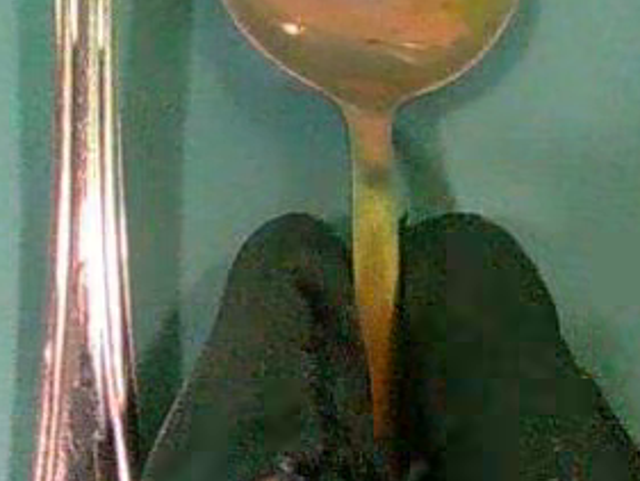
Along the camera's viewing axis, the spot at (62, 404) is 91 mm out.
Along the camera's viewing axis, the silver fork at (92, 108) is 96 mm out.
Between the spot at (110, 354) and the spot at (636, 466), the object deeper in the scene is the spot at (110, 354).
The spot at (160, 94) lies at roughly 101 mm from the camera.
The z-distance from the camera to the spot at (506, 288) is 83 mm.
